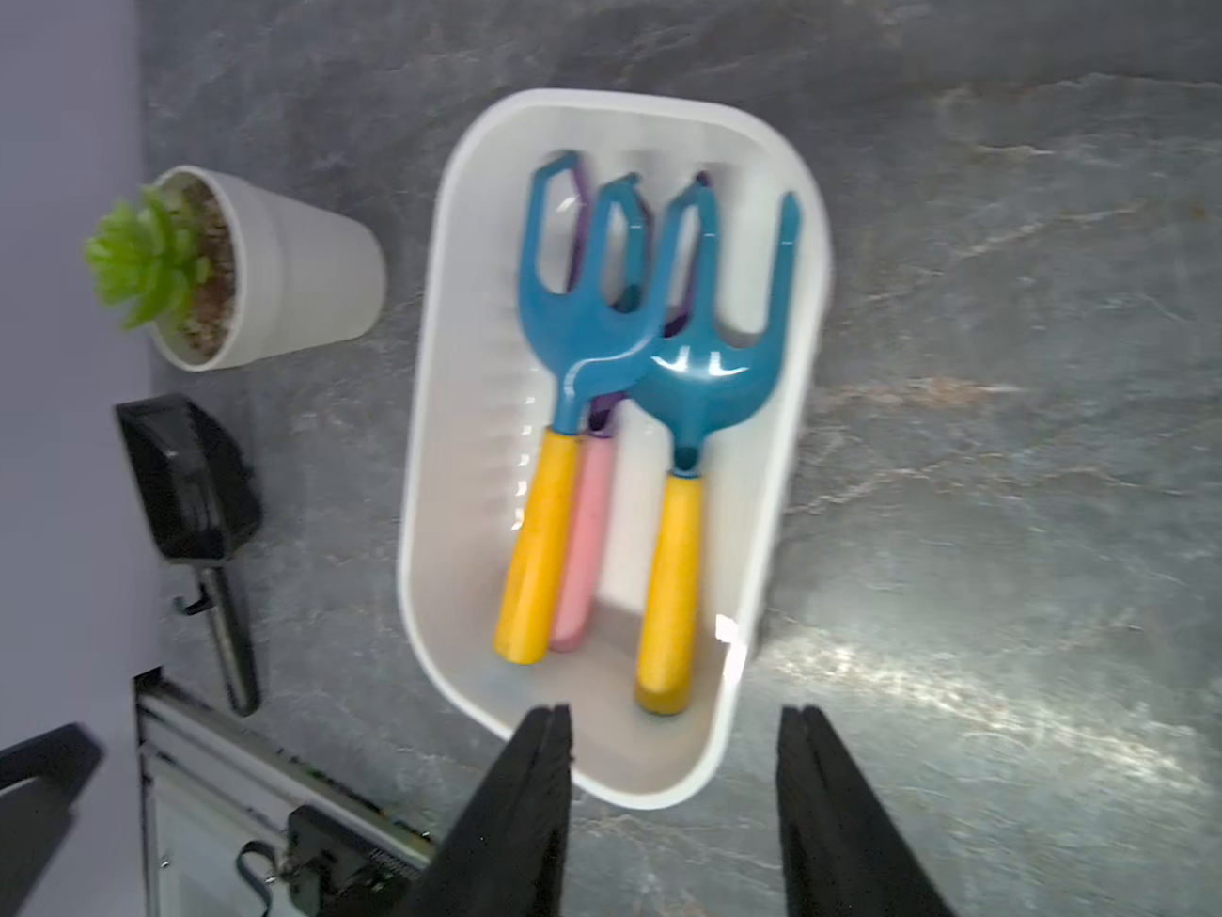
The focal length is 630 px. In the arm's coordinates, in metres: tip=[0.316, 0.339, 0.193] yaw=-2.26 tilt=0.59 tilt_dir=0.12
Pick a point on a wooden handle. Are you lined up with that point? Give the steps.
Wooden handle: at (665, 649)
Where the gripper would land: (863, 496)
Error right in the image ≈ -0.075 m
Error up in the image ≈ -0.064 m
Image right, in the arm's axes = (cos(yaw), sin(yaw)) = (cos(-2.26), sin(-2.26)) = (-0.636, -0.772)
Image up, in the arm's axes = (-sin(yaw), cos(yaw)) = (0.772, -0.636)
Move = error right · image right + error up · image up = -0.075 · (-0.636, -0.772) + (-0.064) · (0.772, -0.636) = (-0.002, 0.099) m
New position = tip + move = (0.316, 0.339) + (-0.002, 0.099) = (0.314, 0.438) m
Distance to move = √((-0.002)² + 0.099²) = 0.099 m
Lined up (within 0.02 m)? 0.099 ≥ 0.02, so no
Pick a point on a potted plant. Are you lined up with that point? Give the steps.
Potted plant: at (245, 276)
Where the gripper would land: (863, 496)
Error right in the image ≈ -0.251 m
Error up in the image ≈ 0.083 m
Image right, in the arm's axes = (cos(yaw), sin(yaw)) = (cos(-2.26), sin(-2.26)) = (-0.636, -0.772)
Image up, in the arm's axes = (-sin(yaw), cos(yaw)) = (0.772, -0.636)
Move = error right · image right + error up · image up = -0.251 · (-0.636, -0.772) + 0.083 · (0.772, -0.636) = (0.224, 0.141) m
New position = tip + move = (0.316, 0.339) + (0.224, 0.141) = (0.540, 0.480) m
Distance to move = √(0.224² + 0.141²) = 0.265 m
Lined up (within 0.02 m)? 0.265 ≥ 0.02, so no
